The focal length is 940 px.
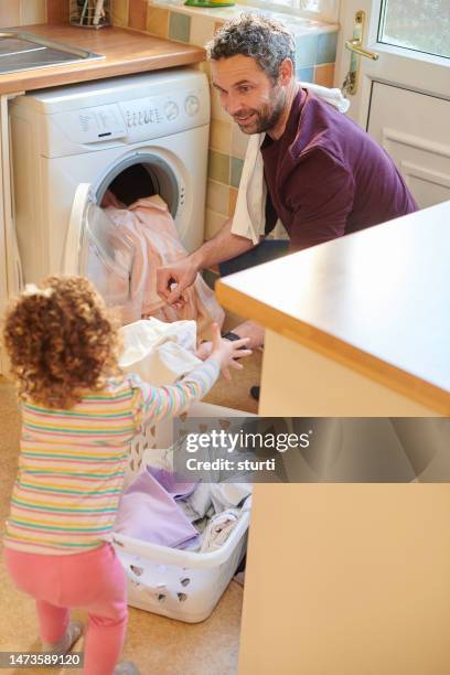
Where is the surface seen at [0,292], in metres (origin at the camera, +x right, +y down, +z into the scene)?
(-0.69, -0.14, 2.89)

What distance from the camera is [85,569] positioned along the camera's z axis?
5.44 feet

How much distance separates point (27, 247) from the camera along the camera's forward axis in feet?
9.48

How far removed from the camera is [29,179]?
2.77 metres

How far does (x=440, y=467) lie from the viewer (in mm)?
1326

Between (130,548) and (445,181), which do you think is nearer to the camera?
(130,548)

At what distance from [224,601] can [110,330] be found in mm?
879

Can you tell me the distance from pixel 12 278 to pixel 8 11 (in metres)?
1.05

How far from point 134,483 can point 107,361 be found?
76 cm

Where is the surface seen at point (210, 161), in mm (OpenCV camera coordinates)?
(-51, -608, 3234)

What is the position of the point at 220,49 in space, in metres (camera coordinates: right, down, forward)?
(-0.01, -0.74, 2.40)

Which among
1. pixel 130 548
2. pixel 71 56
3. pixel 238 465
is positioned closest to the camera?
pixel 130 548

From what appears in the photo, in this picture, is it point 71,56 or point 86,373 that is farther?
point 71,56

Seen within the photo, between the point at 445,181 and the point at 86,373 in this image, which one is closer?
the point at 86,373

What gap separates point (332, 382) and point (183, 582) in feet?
3.10

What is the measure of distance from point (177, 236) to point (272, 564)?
1717 mm

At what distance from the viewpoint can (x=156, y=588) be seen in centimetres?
209

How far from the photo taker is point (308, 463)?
145 cm

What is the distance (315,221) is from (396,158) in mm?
790

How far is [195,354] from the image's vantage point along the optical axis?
2.34 metres

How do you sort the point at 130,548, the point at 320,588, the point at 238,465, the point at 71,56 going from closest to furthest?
the point at 320,588
the point at 130,548
the point at 238,465
the point at 71,56

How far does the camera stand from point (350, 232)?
8.23ft

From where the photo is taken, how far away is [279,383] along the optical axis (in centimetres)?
140
